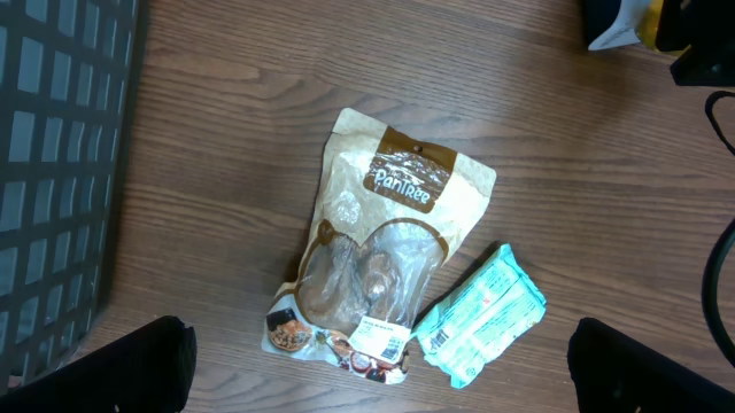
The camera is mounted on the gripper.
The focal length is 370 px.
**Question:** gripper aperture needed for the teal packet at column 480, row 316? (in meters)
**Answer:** 0.077 m

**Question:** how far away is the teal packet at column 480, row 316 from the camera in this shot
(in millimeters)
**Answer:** 342 mm, roughly.

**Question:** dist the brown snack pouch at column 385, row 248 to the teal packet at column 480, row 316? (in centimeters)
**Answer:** That's roughly 10.9 cm.

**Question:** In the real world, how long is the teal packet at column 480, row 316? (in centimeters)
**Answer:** It's about 12.3 cm long.

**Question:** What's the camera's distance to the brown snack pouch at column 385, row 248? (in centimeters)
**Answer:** It's 33.3 cm away.

